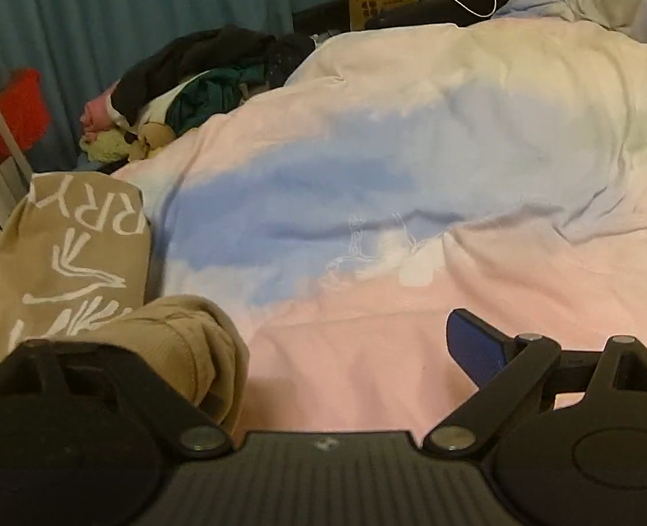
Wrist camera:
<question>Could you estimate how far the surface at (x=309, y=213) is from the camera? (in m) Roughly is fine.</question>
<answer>0.36 metres</answer>
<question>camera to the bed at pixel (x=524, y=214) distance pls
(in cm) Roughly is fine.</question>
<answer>28 centimetres</answer>
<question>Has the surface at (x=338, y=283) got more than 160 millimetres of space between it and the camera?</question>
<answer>Yes</answer>
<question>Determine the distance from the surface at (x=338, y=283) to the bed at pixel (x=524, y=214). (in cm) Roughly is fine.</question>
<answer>14 centimetres</answer>
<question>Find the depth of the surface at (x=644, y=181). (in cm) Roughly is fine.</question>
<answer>29 centimetres</answer>
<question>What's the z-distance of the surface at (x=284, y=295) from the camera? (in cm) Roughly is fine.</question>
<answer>29 centimetres</answer>
